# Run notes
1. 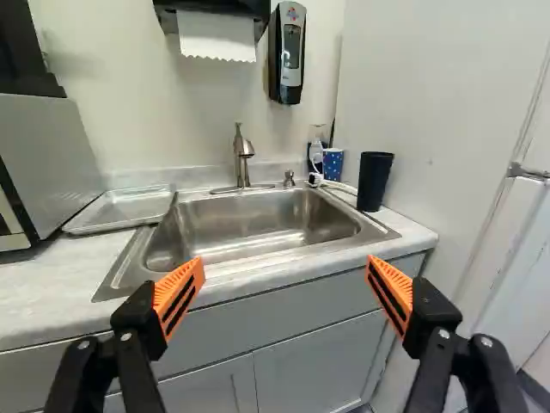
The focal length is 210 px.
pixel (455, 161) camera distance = 0.451 m.
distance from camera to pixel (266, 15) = 0.559 m.
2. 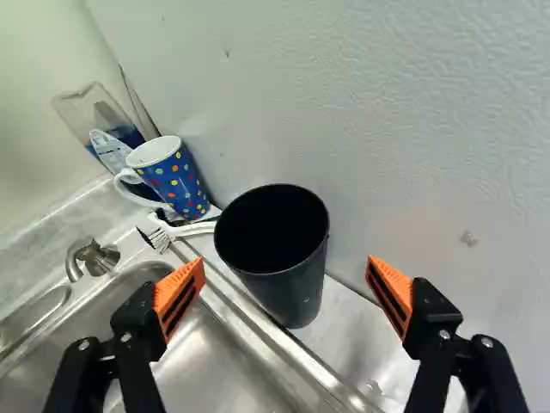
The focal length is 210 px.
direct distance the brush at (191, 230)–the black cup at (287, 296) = 0.270 m.
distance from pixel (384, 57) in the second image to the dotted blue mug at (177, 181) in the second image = 0.333 m.
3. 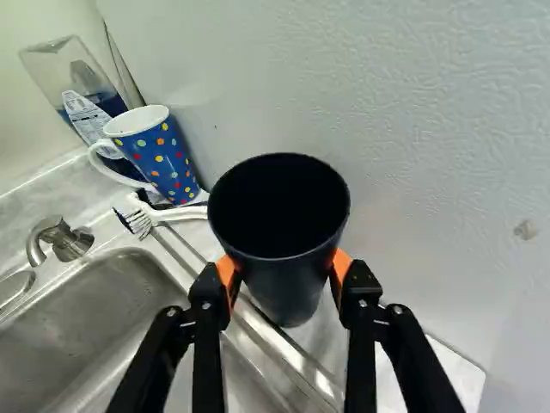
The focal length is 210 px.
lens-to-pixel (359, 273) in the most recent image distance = 0.134 m.
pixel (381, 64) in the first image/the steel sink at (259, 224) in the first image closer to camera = Pixel (381, 64) in the first image.
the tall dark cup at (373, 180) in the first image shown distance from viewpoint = 0.592 m.
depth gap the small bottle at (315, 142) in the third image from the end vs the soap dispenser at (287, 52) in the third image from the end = 0.181 m.
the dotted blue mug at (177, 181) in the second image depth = 0.343 m.
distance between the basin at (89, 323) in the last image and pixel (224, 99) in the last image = 0.416 m.
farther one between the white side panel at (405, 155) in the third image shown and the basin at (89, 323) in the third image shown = The basin.
